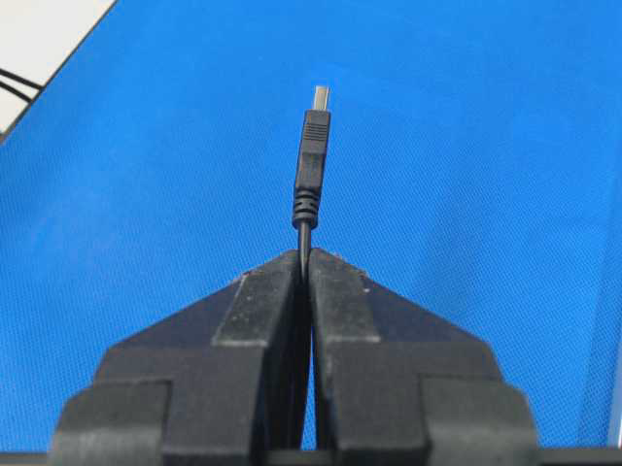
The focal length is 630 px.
> Report the depth value at pixel (193,40). Roughly is fine.
31cm
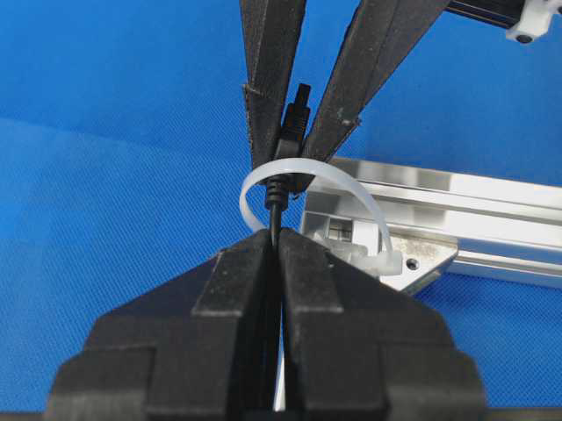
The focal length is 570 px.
> Report the depth value at pixel (204,200). Roughly is fine.
23cm
